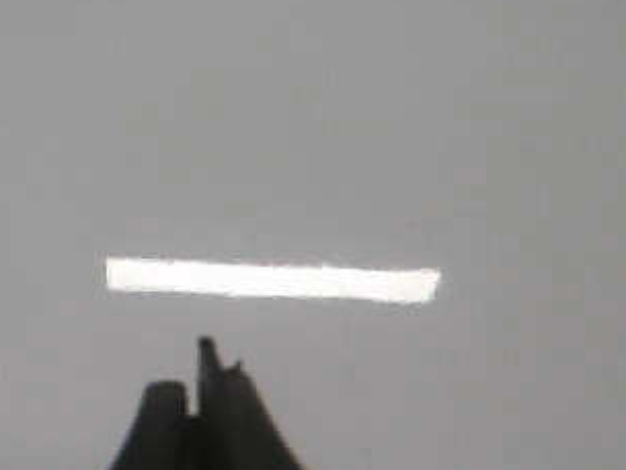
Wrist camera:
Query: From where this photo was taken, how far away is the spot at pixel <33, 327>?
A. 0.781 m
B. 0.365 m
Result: B.
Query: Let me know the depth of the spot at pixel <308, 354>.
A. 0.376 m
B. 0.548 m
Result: A.
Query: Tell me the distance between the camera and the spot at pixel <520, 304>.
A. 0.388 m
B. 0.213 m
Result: A.
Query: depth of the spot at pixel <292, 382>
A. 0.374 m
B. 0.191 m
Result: A.
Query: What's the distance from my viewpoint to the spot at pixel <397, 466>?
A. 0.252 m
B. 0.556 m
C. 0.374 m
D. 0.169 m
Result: C.
